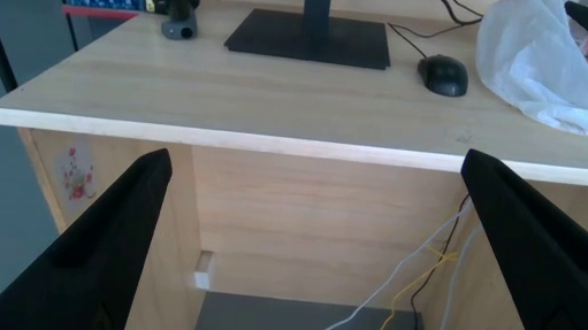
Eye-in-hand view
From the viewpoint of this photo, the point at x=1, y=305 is 7 cm away.
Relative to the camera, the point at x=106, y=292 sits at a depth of 8 cm.
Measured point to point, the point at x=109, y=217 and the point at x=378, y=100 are 37 cm apart.
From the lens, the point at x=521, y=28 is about 48 cm away.
